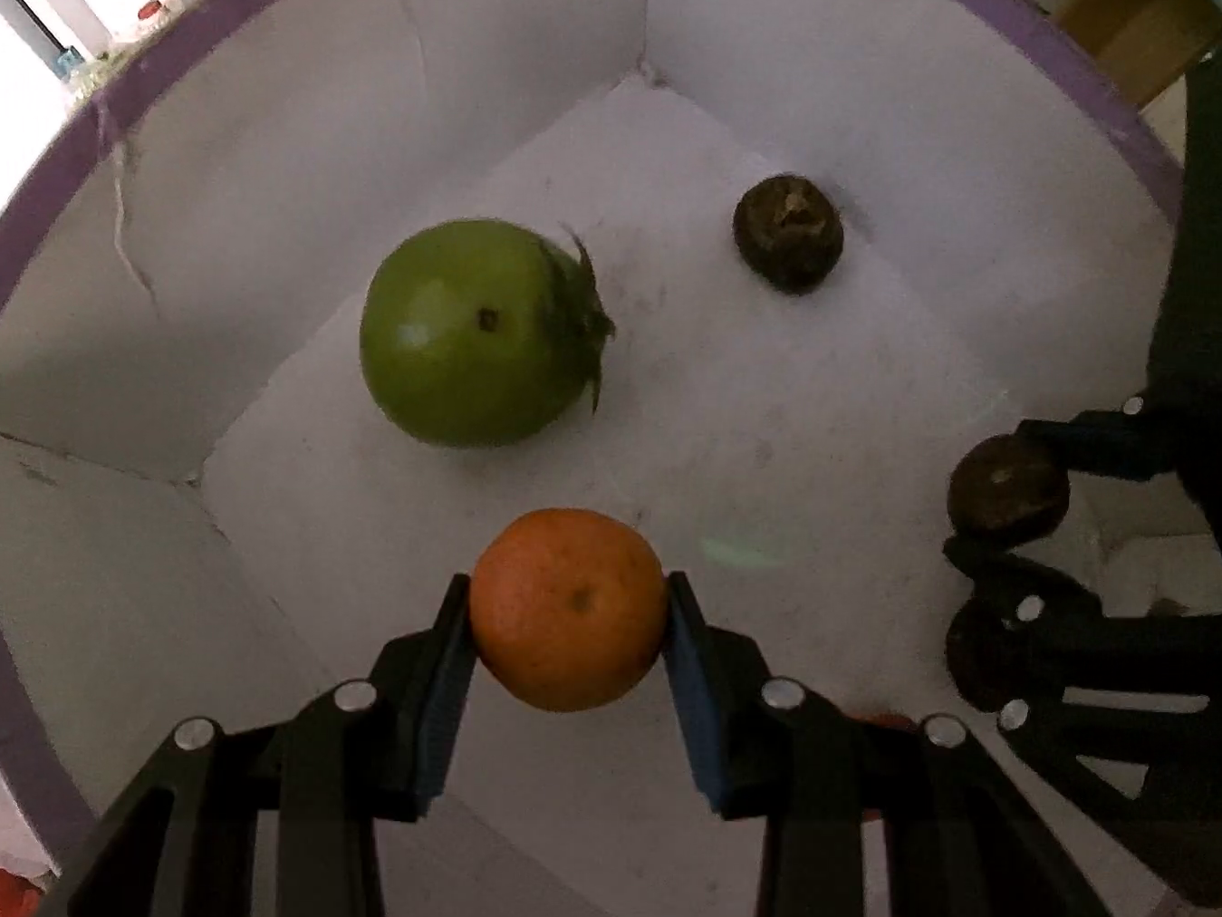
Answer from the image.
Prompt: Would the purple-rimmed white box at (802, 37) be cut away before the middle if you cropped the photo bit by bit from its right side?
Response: yes

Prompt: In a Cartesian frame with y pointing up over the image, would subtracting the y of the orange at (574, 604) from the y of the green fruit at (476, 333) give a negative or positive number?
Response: positive

